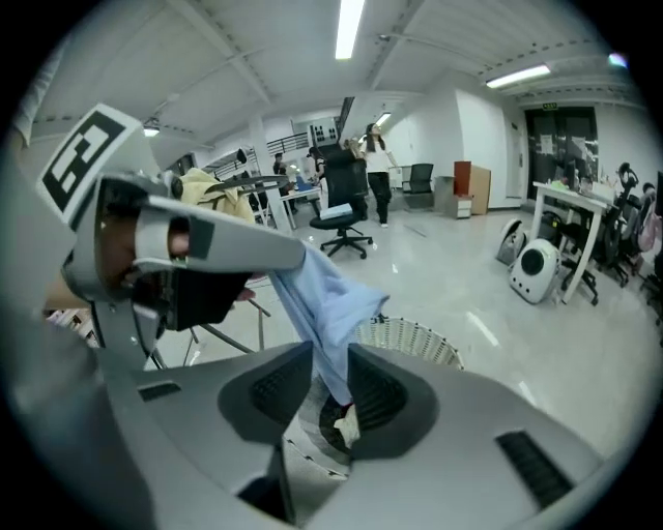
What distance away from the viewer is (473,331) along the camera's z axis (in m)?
0.65

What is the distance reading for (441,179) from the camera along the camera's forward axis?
7.782 ft

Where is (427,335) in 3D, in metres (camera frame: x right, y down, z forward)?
(0.240, 0.178, 0.352)

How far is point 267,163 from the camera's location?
2.74 metres

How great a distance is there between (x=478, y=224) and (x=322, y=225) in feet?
8.12

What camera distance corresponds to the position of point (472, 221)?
2.06 meters

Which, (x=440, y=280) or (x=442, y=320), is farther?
(x=440, y=280)

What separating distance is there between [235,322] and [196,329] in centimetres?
44.7

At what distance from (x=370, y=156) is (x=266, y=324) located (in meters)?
2.47

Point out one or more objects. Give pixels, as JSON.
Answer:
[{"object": "blue cloth", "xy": [323, 299]}]

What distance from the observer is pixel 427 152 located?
9.417 ft

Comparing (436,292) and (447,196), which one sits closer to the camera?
(436,292)

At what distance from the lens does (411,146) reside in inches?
131.27

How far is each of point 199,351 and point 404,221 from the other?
312.7 cm

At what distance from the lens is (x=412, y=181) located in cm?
265.3

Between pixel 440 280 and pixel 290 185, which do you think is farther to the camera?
pixel 290 185

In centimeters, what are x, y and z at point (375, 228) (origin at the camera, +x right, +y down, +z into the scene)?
(65.2, -63.2, 241.7)

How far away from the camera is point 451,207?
229.5 centimetres
